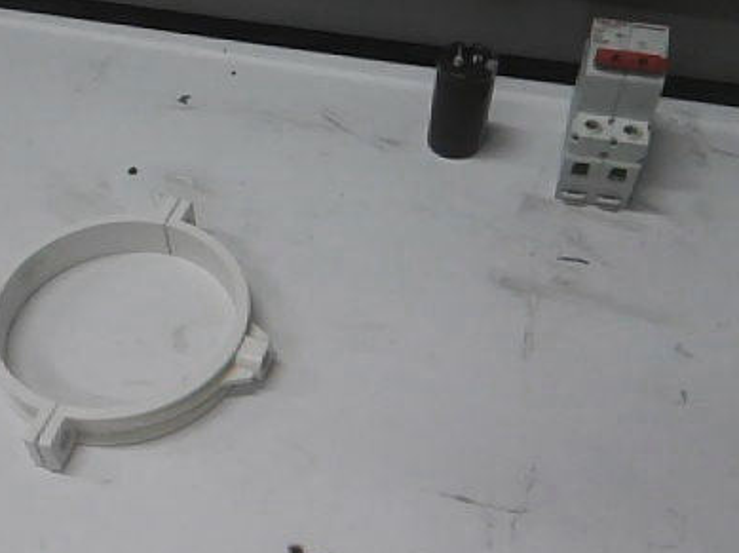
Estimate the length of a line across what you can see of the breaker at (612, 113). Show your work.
True span: about 3.8 cm
Edge pixels: (571, 104), (650, 123)
Span in the image = sqrt((650 - 571)^2 + (123 - 104)^2) = 81 px
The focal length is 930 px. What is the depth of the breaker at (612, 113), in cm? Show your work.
Depth = focal length * true span / span in the image = 930 * 3.8 / 81 = 43.6 cm
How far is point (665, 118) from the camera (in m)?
0.512
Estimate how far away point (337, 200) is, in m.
0.486
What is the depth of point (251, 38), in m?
0.575
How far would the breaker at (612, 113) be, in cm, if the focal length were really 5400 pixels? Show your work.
Depth = focal length * true span / span in the image = 5400 * 3.8 / 81 = 253.3 cm
